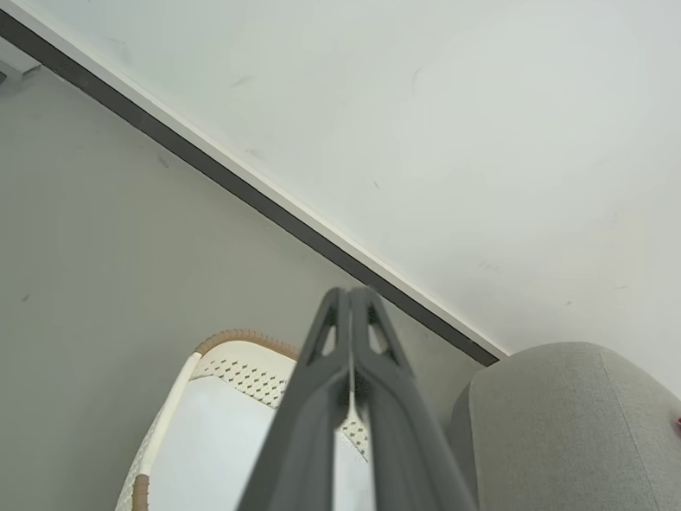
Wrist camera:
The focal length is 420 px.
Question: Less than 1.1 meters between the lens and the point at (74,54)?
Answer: Yep

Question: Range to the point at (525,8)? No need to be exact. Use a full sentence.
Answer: The point at (525,8) appears at a camera distance of 0.57 meters.

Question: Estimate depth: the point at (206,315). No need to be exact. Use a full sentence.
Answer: The image puts the point at (206,315) at a depth of 0.63 meters.

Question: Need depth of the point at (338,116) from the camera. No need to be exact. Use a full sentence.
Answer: The distance between the lens and the point at (338,116) is 0.69 meters.

